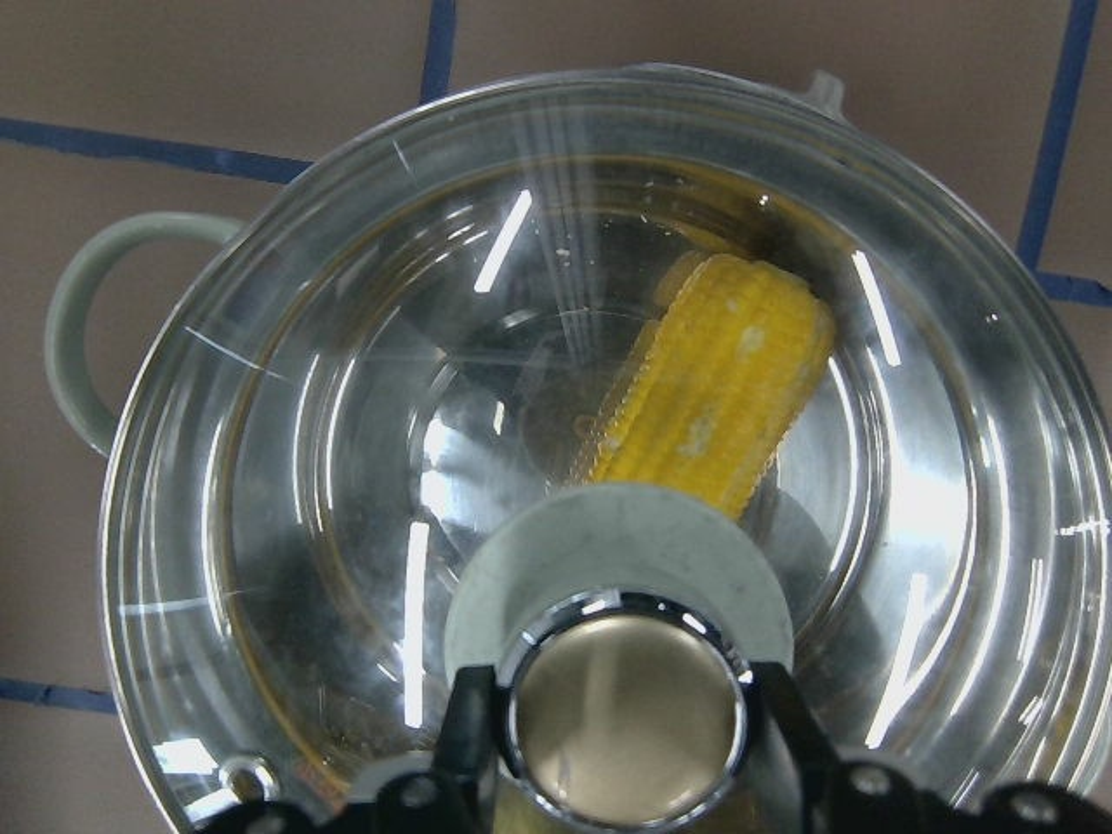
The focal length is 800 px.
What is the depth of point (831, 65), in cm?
30.6
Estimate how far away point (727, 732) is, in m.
0.14
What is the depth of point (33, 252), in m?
0.32
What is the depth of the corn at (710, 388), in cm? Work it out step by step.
Real size ≈ 5.3 cm
Endpoints: (635, 353), (790, 426)
Size in the image = sqrt((790 - 635)^2 + (426 - 353)^2) = 171 px
Depth = focal length * real size / size in the image = 800 * 5.3 / 171 = 24.8 cm
